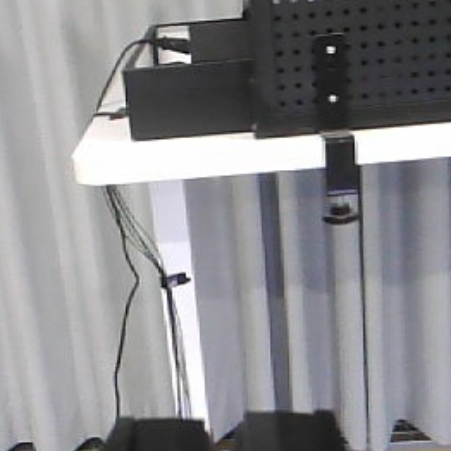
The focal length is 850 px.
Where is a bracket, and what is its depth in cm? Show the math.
Pixel: (329, 49)
Opposite edges: (329, 34), (344, 223)
Size in pixels = √((344 − 329)² + (223 − 34)²) = 190 px
Actual size ≈ 18.0 cm
Distance = focal length × actual size ÷ size in pixels = 850 × 18.0 ÷ 190 = 80.5 cm
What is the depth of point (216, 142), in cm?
84.9
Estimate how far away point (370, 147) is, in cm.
81.1
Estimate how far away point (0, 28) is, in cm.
151.7
